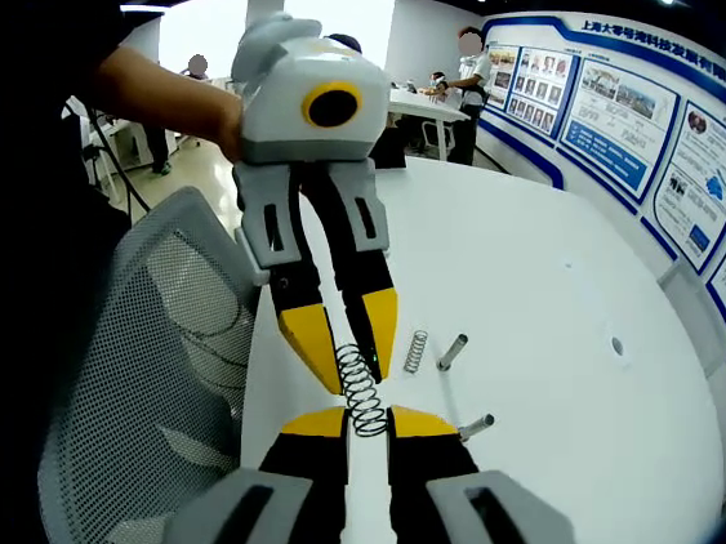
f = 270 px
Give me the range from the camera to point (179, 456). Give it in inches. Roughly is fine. 7
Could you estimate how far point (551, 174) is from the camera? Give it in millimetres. 2286
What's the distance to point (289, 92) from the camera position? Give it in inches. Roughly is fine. 4
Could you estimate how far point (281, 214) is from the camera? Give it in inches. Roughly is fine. 5
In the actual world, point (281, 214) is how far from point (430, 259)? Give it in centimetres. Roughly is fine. 33
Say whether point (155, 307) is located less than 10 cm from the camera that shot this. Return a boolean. false
